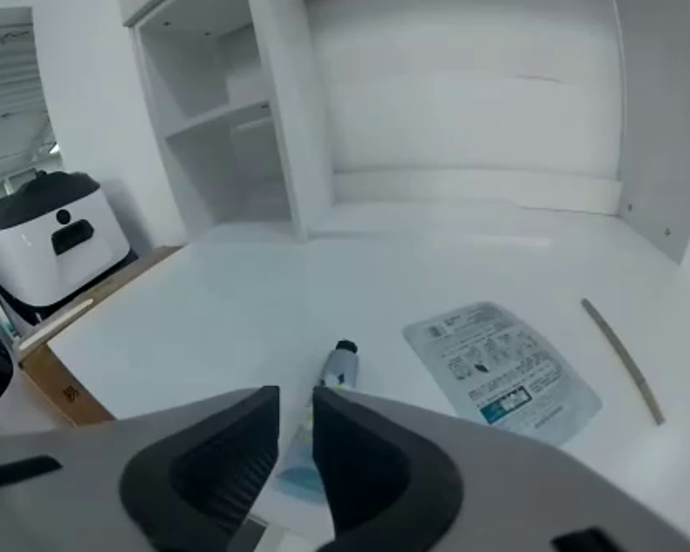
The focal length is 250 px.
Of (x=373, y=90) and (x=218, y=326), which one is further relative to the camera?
(x=373, y=90)

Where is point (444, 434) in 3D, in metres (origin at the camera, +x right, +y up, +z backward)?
(0.032, -0.049, -0.071)

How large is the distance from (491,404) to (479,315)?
0.102m

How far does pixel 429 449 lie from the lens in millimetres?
64

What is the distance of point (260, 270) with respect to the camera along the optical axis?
1.198 ft

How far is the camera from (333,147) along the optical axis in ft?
1.838

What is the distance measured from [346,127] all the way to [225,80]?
36.0cm

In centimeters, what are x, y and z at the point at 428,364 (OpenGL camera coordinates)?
(7.1, -7.4, -20.7)

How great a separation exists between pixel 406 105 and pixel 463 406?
1.803 ft

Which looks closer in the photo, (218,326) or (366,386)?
(366,386)

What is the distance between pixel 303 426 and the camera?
0.531ft

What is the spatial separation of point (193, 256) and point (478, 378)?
484 millimetres

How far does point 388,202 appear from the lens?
576mm

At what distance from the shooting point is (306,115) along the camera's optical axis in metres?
0.415

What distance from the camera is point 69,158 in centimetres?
79.4

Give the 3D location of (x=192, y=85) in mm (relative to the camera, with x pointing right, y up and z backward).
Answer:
(-328, 440, -412)

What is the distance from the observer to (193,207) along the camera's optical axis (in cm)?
48.4

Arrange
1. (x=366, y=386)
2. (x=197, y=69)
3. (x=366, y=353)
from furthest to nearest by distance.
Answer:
1. (x=197, y=69)
2. (x=366, y=353)
3. (x=366, y=386)

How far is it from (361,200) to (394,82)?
27.5cm

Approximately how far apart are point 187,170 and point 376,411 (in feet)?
1.882

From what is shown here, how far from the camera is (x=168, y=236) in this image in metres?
0.868

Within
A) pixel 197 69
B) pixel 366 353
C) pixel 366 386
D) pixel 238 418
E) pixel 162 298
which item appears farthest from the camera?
pixel 197 69
